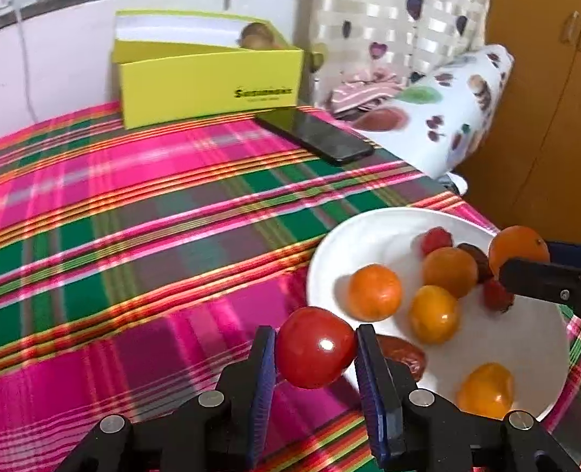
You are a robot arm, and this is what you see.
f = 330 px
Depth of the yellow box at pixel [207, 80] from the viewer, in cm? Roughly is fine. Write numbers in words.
forty-two centimetres
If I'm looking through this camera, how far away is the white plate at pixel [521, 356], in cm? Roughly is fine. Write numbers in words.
eighteen centimetres
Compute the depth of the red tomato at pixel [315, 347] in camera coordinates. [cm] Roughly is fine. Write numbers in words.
eleven centimetres
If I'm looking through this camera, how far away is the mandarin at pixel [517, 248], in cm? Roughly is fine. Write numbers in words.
fourteen centimetres
